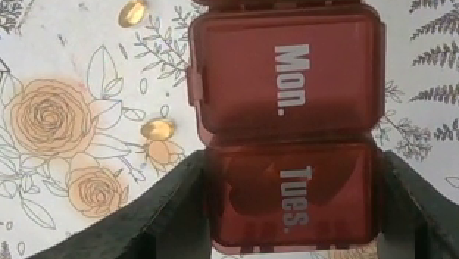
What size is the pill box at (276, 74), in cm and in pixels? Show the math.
True size ≈ 4.0 cm
Edge pixels: (189, 79), (383, 69)
Size in pixels = √((383 - 189)² + (79 - 69)²) = 194 px
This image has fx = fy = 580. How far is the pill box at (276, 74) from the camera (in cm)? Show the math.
Depth = focal length · true size / size in pixels = 580 · 4.0 / 194 = 12.0 cm
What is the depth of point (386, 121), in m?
0.286
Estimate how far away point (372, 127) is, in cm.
12.5
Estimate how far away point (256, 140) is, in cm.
12.4
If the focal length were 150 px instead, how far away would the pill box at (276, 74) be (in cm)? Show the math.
Depth = focal length · true size / size in pixels = 150 · 4.0 / 194 = 3.1 cm
